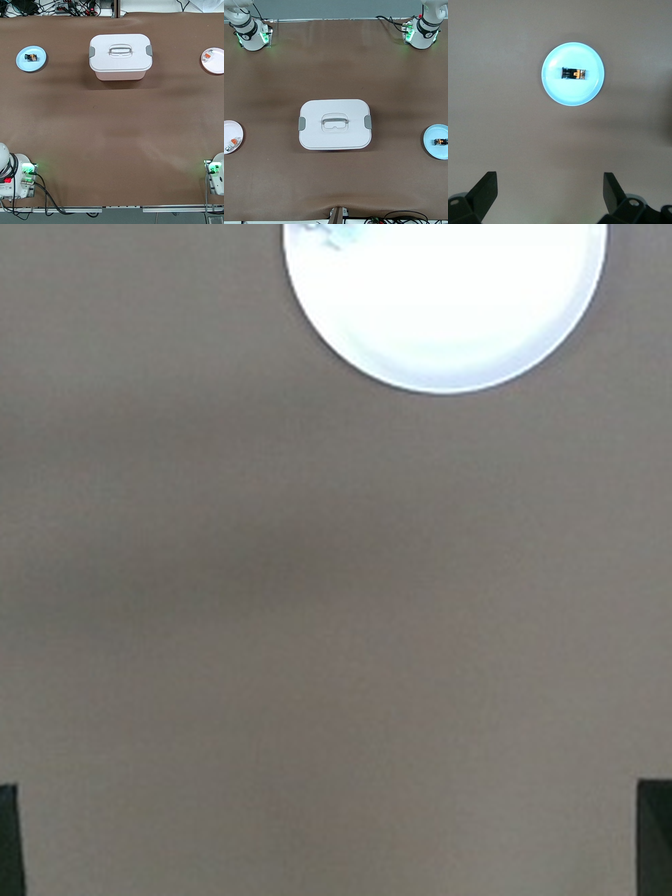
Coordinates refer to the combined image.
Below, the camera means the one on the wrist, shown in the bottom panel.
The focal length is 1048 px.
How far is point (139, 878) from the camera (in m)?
0.691
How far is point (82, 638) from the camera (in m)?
0.662
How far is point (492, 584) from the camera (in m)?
0.650
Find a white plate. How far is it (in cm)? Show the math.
Location: (487, 284)
Edges: (284, 230), (606, 230)
Apparent span = 606 - 284 = 322 px
Actual span ≈ 18.4 cm
Distance = focal length * actual span / apparent span = 1048 * 18.4 / 322 = 59.9 cm
